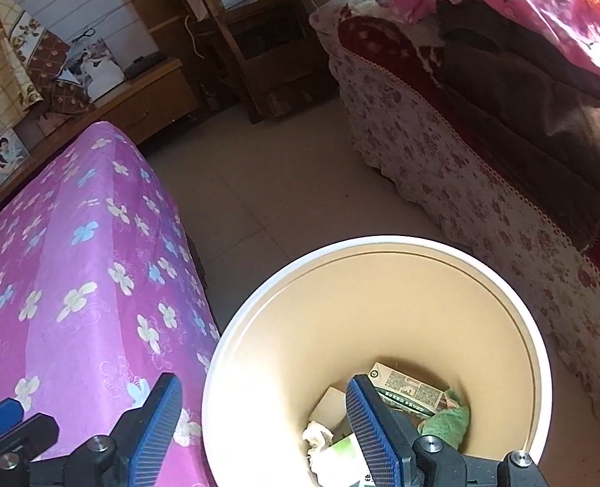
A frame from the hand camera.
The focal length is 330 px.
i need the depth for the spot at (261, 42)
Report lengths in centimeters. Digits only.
121.5

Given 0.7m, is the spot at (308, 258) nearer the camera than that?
yep

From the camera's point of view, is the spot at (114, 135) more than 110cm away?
nope

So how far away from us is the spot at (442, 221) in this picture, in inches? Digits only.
26.9

